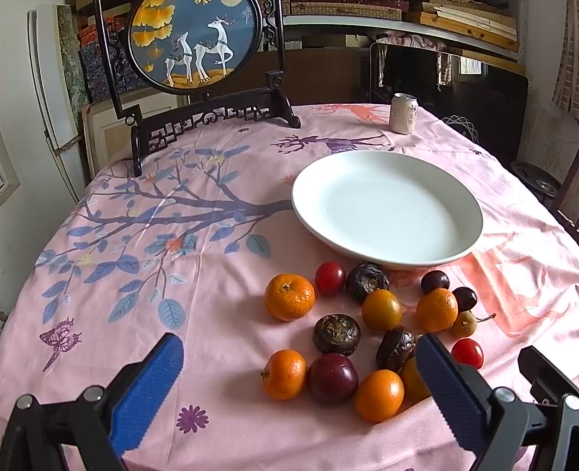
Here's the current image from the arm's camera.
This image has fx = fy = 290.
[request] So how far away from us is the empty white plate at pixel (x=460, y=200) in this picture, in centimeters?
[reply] Approximately 35.6 centimeters.
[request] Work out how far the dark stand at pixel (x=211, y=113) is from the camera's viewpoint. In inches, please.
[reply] Depth: 24.0 inches.
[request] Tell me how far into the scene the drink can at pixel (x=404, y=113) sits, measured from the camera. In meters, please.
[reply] Its depth is about 0.573 meters.
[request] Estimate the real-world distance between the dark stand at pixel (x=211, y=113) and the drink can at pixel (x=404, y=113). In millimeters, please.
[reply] Best guess: 444 millimeters.
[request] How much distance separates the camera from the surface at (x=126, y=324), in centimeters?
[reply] Its depth is about 25.4 centimeters.
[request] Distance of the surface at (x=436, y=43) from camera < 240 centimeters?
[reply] yes
